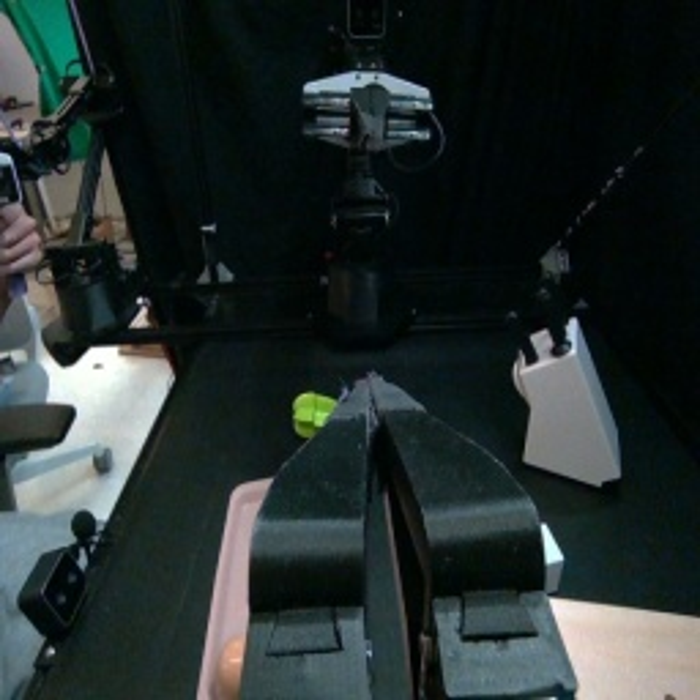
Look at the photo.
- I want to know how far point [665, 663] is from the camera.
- 29.5 cm
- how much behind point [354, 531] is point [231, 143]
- 75.0 cm
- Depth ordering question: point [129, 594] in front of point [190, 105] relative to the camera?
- Yes
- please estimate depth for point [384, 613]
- 41.3 cm
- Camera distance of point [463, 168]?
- 85.3 cm
